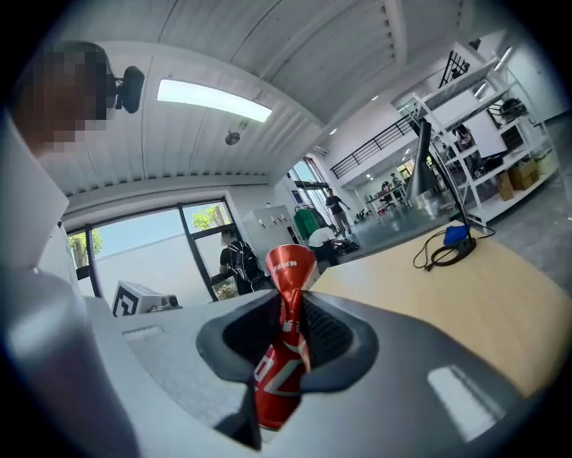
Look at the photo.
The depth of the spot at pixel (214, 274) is 2.06 meters.
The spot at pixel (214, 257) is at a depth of 2.19 meters.
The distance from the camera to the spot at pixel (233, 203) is 2.56 meters.
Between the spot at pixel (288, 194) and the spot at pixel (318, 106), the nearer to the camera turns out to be the spot at pixel (318, 106).
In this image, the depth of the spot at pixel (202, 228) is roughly 2.25 meters.
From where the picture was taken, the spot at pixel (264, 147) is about 2.32 meters away.
